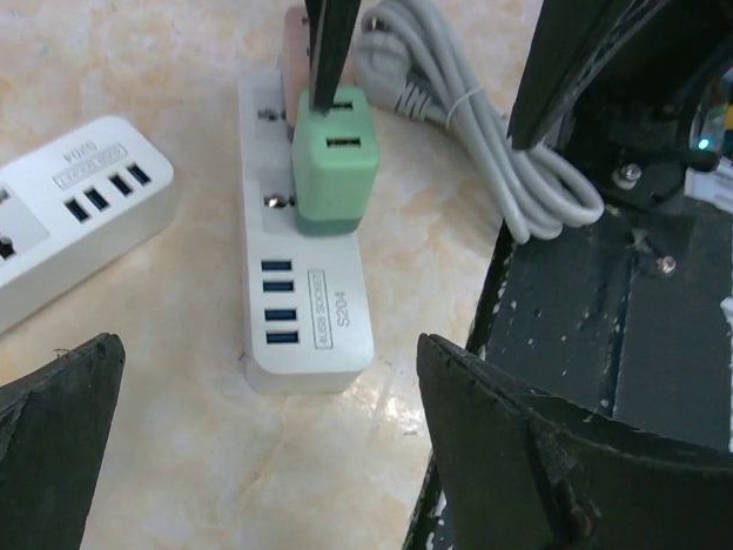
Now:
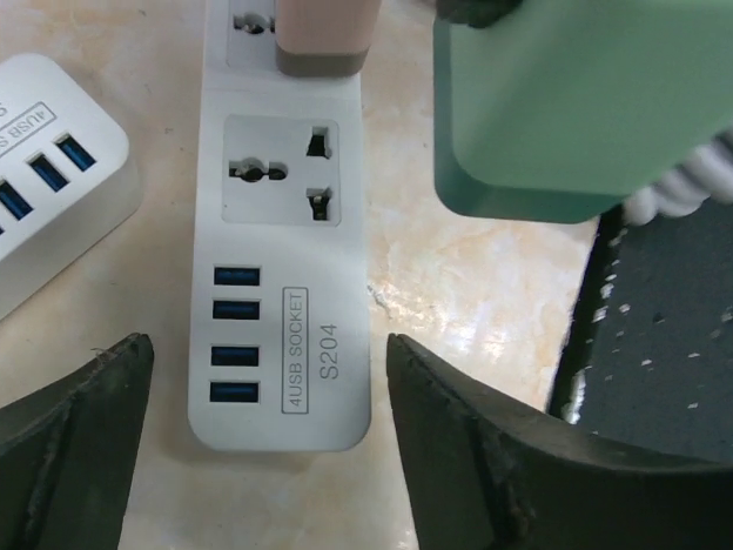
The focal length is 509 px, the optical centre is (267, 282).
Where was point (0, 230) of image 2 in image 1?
[88, 216]
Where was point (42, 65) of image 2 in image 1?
[121, 122]
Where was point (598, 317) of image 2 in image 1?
[495, 310]
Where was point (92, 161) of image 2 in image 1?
[148, 180]
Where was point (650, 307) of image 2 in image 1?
[532, 305]
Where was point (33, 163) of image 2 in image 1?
[112, 179]
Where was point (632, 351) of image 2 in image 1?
[520, 334]
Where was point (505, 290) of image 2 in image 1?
[428, 289]
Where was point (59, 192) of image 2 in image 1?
[127, 196]
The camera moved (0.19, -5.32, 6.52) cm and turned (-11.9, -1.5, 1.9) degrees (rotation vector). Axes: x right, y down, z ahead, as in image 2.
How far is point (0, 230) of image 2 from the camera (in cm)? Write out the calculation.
Same point in image 1: (88, 216)
Lens distortion: small
Corrected for the turn = (88, 216) rotated by (11.9, 1.5, -1.9) degrees = (91, 111)
Shift in y = 111 - 230 = -119 px
Pixels from centre = 111 - 282 = -171 px
Depth = (focal length * move down - pixels from centre * move ahead) / shift = (509 * (-5.32) - (-171) * 6.52) / (-119) = (-2707.88 - (-1114.92)) / (-119) = -1592.96 / (-119) = 13.4 cm
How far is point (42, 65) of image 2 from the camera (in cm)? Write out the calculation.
Same point in image 1: (121, 122)
Lens distortion: small
Corrected for the turn = (121, 122) rotated by (11.9, 1.5, -1.9) degrees = (115, 3)
Shift in x = 115 - 42 = 73 px
Pixels from centre = 115 - 267 = -152 px
Depth = (focal length * move right - pixels from centre * move ahead) / shift = (509 * 0.19 - (-152) * 6.52) / 73 = (96.71 - (-991.04)) / 73 = 1087.75 / 73 = 14.9 cm
